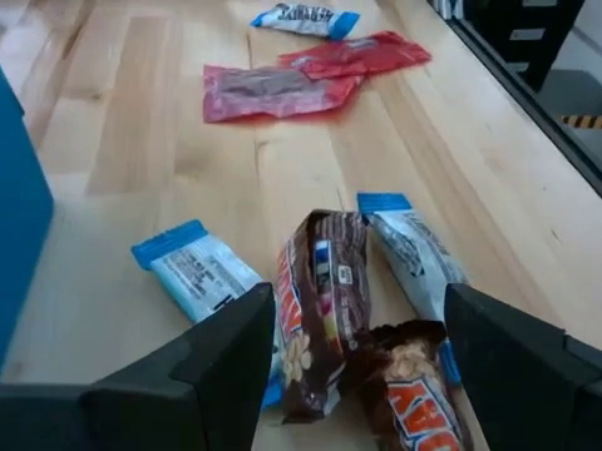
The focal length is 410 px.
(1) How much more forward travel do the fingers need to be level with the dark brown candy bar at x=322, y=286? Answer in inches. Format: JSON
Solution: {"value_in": 1.0}
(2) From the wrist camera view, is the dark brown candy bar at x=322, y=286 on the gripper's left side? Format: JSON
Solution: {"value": true}
